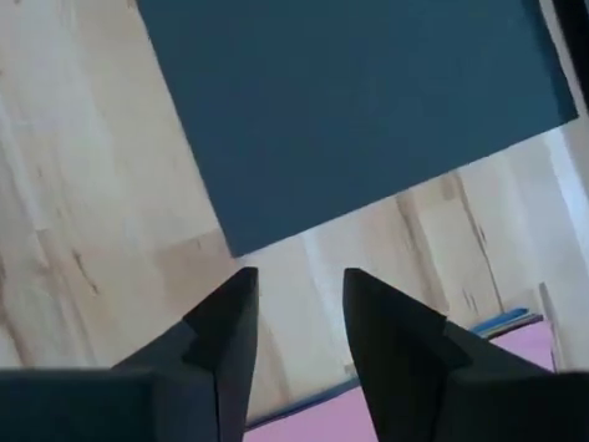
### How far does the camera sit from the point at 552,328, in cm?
The camera is 31.3 centimetres from the point at 552,328.

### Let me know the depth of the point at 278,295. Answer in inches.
Looks like 9.6 inches.

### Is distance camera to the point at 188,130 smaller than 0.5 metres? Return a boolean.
True

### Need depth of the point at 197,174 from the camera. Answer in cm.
23.4 centimetres.

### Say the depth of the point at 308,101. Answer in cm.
The depth is 26.2 centimetres.

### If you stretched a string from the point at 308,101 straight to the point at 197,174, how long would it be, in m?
Roughly 0.087 metres.

